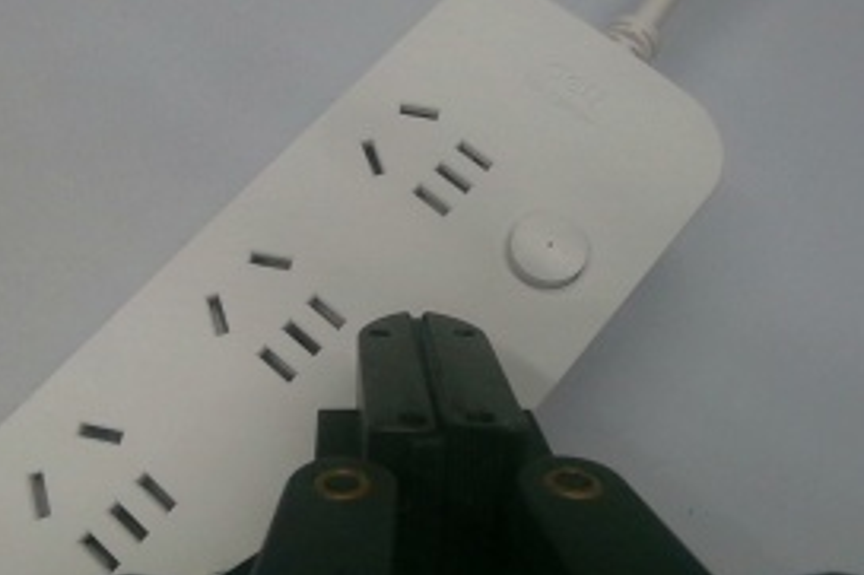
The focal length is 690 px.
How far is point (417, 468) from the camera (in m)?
0.074
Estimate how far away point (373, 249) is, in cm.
12.7
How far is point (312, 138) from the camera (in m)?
0.133
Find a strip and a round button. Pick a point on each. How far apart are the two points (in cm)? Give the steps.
Strip: pixel (195, 376), depth: about 12.0 cm
Round button: pixel (547, 249), depth: about 12.4 cm
Gap across the image: about 6.6 cm
Depth gap = 12.4 - 12.0 = 0.4 cm
Total distance = sqrt(gap across the image^2 + depth gap^2) = sqrt(6.6^2 + 0.4^2) = 6.6 cm
